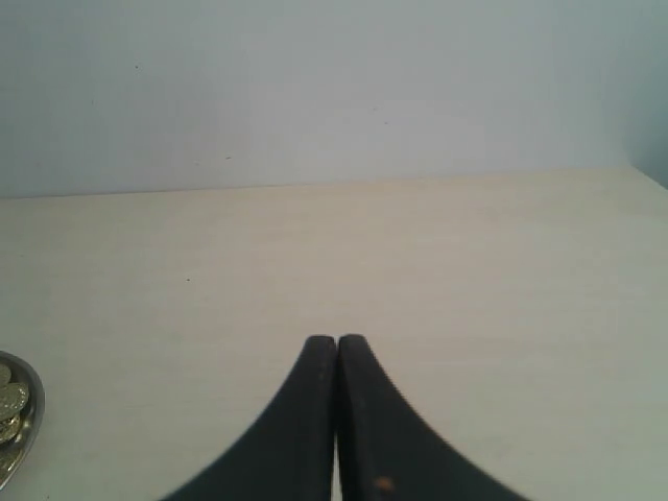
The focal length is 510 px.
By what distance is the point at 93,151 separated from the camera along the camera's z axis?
63.0cm

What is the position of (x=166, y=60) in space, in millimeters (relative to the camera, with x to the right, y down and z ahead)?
(-182, -187, 568)

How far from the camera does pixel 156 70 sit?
0.57m

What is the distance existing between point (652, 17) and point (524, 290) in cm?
38.5

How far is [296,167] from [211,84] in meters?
0.15

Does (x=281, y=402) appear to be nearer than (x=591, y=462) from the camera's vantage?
Yes

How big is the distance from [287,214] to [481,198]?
227mm

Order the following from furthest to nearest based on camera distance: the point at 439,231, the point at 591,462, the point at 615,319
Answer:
1. the point at 439,231
2. the point at 615,319
3. the point at 591,462

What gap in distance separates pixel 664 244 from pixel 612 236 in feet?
0.15

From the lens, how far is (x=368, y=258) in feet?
1.61

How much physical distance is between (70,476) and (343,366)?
27.8cm

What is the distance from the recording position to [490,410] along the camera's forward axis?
0.34 meters

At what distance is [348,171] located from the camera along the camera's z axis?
675mm

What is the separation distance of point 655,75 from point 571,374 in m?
0.46

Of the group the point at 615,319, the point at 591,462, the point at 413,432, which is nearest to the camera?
the point at 413,432

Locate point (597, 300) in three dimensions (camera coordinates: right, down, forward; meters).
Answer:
(0.223, 0.059, 0.437)

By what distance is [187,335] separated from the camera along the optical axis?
40.1cm

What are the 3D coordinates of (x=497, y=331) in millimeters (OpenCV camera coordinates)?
(128, 79, 403)

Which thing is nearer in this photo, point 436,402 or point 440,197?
point 436,402

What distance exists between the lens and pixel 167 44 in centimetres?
55.8

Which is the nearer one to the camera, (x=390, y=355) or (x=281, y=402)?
(x=281, y=402)

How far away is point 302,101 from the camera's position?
612mm

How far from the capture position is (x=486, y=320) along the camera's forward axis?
41.4 cm
